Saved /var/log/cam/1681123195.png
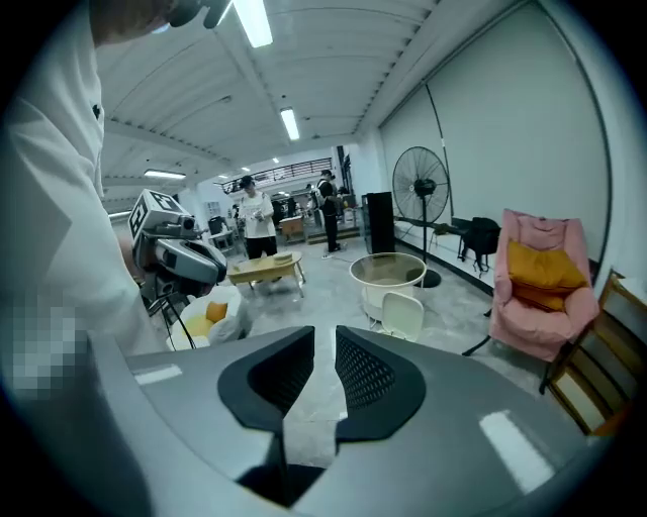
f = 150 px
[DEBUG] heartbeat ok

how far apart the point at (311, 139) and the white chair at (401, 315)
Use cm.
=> Approx. 463 centimetres
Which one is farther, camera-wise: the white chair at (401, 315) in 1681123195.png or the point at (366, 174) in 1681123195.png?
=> The point at (366, 174) in 1681123195.png
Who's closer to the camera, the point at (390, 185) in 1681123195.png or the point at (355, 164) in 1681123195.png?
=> The point at (390, 185) in 1681123195.png
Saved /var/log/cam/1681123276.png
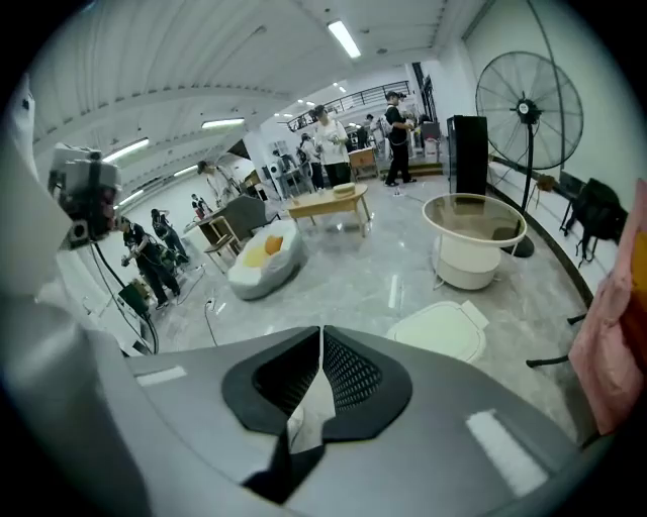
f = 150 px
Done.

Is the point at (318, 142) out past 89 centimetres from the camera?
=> Yes
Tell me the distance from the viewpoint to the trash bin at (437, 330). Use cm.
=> Approx. 35 centimetres
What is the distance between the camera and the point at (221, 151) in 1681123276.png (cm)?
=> Approx. 502 centimetres
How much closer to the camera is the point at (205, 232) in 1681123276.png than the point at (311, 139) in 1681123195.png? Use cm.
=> 139 centimetres
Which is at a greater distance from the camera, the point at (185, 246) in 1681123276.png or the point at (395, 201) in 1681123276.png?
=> The point at (185, 246) in 1681123276.png
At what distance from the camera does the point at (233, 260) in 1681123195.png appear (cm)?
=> Approx. 394 centimetres
